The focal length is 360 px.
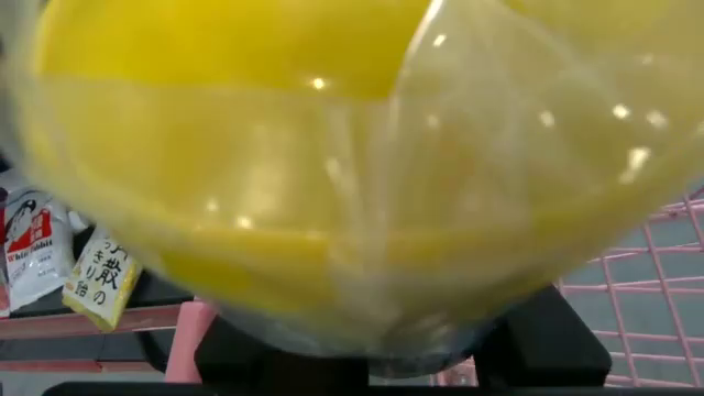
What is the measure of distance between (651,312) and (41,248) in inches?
39.24

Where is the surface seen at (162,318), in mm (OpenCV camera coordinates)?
(-224, 145, 431)

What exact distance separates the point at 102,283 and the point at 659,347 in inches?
34.52

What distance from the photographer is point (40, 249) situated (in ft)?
1.641

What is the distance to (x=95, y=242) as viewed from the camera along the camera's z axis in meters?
0.472

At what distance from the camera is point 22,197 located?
1.795 feet

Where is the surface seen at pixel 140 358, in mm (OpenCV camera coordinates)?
(-501, 387, 864)

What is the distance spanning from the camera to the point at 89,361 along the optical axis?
92.1 centimetres

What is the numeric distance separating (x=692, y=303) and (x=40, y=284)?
1043 mm

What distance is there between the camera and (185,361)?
0.132 meters

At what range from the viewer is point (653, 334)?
0.634 m

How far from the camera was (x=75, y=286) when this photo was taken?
17.97 inches

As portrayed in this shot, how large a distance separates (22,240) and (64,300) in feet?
0.458

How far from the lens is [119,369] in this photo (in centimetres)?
89.9

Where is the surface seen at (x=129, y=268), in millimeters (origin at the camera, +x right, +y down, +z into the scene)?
(-262, 86, 429)

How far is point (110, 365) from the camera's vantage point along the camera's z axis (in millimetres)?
896
